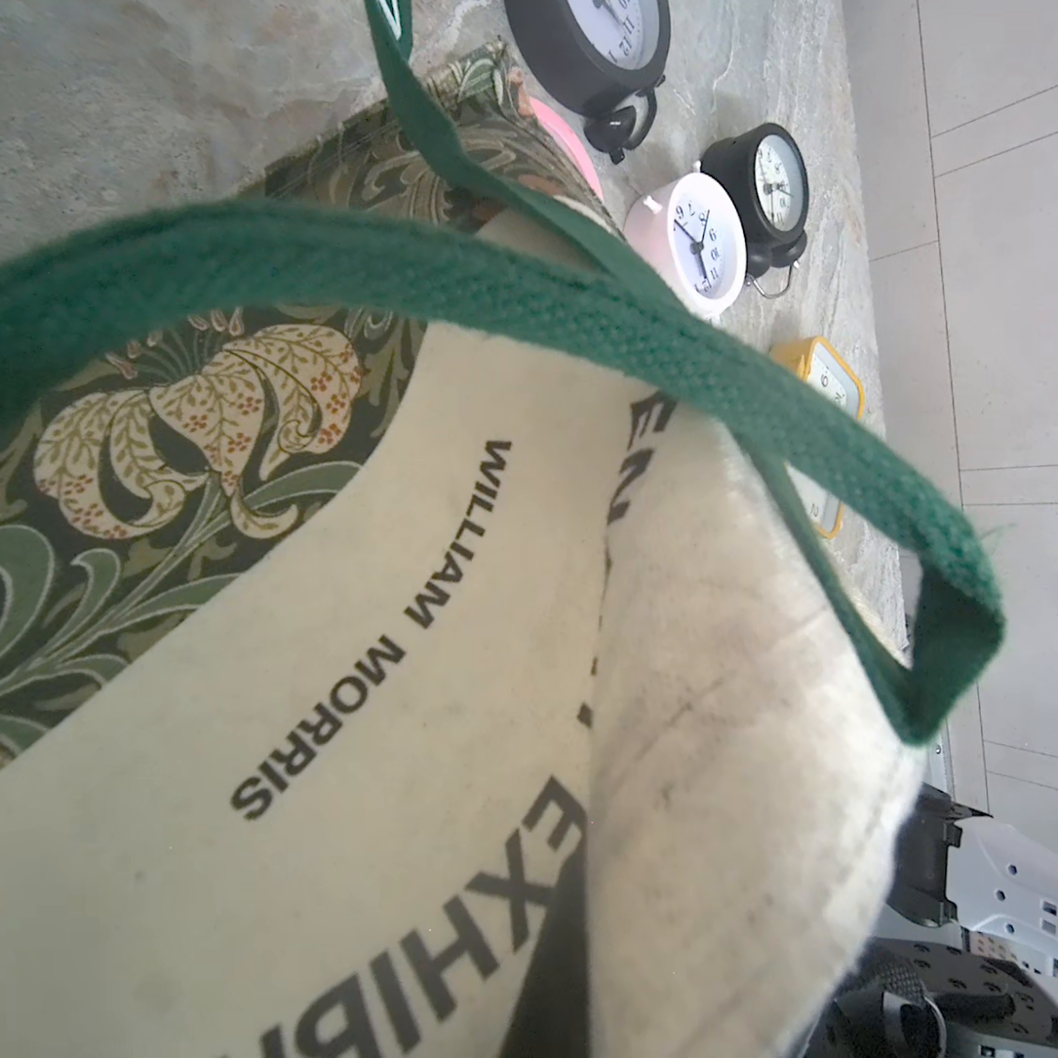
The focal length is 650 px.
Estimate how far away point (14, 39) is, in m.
0.242
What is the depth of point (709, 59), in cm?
51.7
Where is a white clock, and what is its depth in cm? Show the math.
Position in the image: (685, 235)
Edges: (654, 190), (742, 287)
Apparent span = √((742 − 654)² + (287 − 190)²) = 131 px
Actual span ≈ 9.2 cm
Distance from the camera = focal length × actual span ÷ apparent span = 650 × 9.2 ÷ 131 = 45.6 cm
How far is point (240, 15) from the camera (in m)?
0.292
